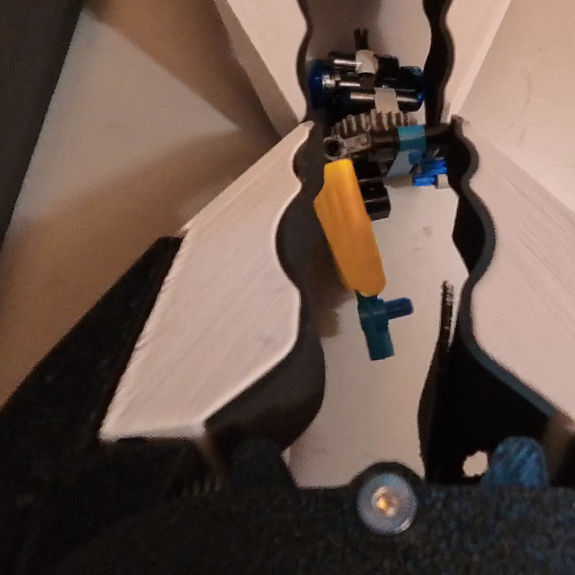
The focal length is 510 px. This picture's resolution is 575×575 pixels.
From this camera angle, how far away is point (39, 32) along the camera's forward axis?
0.152 metres

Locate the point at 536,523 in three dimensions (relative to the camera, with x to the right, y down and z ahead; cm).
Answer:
(2.5, 2.3, 5.2)

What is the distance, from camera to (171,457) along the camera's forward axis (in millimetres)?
69

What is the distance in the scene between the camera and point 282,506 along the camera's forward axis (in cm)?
5.8

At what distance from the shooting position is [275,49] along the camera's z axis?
12.8cm

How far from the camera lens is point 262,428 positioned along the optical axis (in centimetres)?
7.6

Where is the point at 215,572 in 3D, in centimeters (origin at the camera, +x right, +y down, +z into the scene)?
(-0.5, 2.5, 5.6)

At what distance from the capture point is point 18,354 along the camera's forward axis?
179mm

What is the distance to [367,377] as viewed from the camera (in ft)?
0.620

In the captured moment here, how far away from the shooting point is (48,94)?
16.3 centimetres

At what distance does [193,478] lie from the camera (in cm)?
7.2
